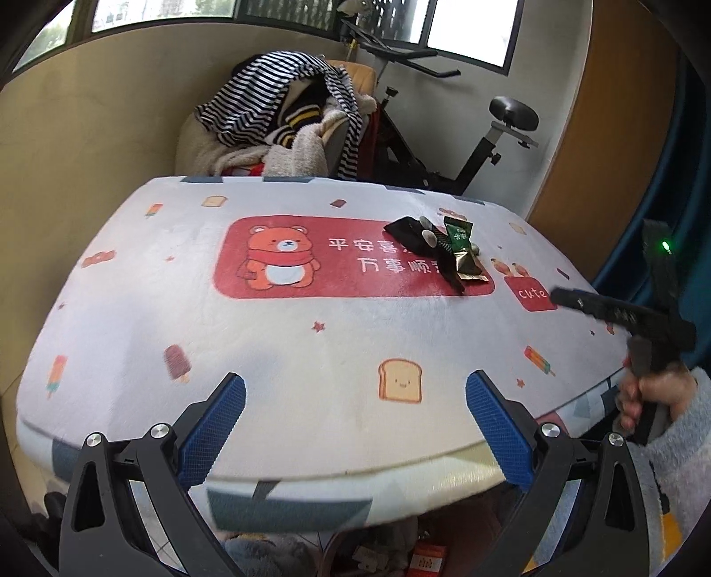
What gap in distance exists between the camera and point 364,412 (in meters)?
0.209

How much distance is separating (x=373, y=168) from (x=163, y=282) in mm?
981

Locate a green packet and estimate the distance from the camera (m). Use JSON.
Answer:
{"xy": [458, 231], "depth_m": 0.383}

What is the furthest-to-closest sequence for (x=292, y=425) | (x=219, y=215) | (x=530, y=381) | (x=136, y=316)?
1. (x=219, y=215)
2. (x=530, y=381)
3. (x=136, y=316)
4. (x=292, y=425)

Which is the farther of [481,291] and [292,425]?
[481,291]

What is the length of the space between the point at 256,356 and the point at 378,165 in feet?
3.514

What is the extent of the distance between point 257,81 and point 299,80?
0.156 m

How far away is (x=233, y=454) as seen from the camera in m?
0.163

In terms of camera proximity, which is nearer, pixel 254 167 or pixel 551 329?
pixel 551 329

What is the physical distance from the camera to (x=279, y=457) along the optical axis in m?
0.170

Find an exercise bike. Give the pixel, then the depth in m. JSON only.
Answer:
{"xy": [475, 164], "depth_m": 0.933}

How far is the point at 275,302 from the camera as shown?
278 mm

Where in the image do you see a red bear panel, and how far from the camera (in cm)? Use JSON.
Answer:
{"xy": [276, 260], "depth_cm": 32.8}

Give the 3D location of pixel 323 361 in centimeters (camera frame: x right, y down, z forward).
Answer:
(-2.7, 6.0, 23.8)

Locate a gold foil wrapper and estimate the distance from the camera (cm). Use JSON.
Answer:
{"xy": [468, 268], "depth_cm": 36.7}

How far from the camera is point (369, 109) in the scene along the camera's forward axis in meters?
0.750

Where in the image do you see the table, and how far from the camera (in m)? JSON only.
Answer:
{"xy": [310, 337], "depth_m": 0.256}

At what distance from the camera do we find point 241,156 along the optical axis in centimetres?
70.0

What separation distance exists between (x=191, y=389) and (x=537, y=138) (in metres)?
1.438

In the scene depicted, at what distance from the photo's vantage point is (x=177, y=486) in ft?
0.140

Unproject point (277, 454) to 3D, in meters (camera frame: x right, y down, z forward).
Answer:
(-0.056, 0.118, 0.172)

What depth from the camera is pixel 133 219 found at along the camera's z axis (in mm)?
344
